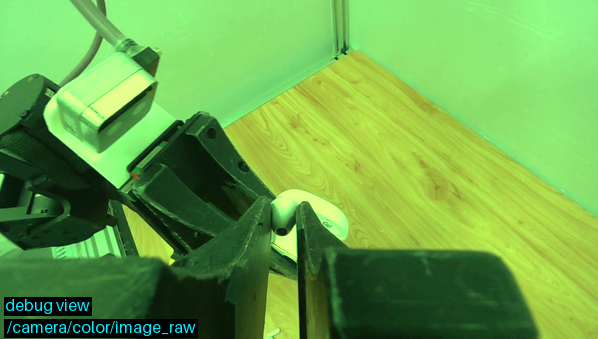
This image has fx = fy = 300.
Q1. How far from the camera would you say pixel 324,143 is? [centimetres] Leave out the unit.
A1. 67.7

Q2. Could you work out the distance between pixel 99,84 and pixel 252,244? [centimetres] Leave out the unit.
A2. 12.0

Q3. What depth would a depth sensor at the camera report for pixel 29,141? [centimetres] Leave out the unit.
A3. 19.1

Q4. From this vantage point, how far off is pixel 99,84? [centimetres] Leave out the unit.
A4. 14.7

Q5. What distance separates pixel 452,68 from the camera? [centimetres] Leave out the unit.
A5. 59.1

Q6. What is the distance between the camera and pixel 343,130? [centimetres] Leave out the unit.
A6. 68.7

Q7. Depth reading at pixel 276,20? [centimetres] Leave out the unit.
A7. 70.8

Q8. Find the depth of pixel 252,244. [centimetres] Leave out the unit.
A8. 8.8

